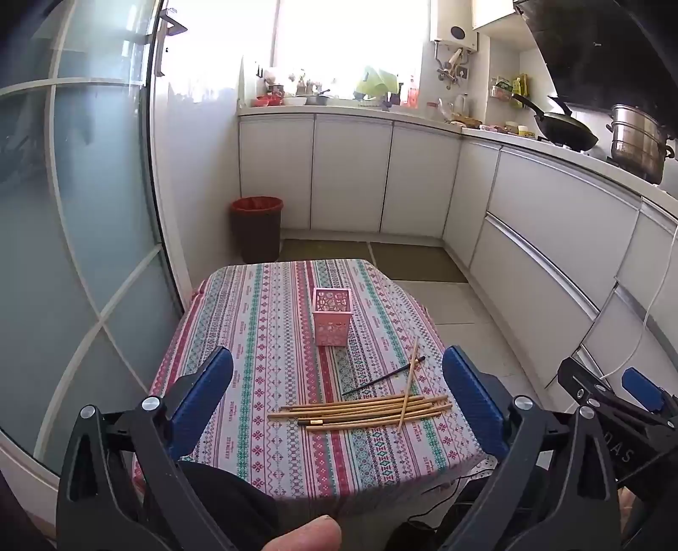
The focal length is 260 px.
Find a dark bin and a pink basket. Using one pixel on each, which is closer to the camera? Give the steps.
Dark bin: pixel (255, 217), depth ~ 112.7 cm
Pink basket: pixel (337, 314), depth ~ 48.2 cm
Depths: 48.2 < 112.7
Answer: pink basket
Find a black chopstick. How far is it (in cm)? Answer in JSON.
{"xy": [420, 358], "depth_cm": 51.3}
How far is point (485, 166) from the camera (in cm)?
100.7
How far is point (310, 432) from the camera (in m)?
0.367
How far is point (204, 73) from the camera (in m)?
0.628
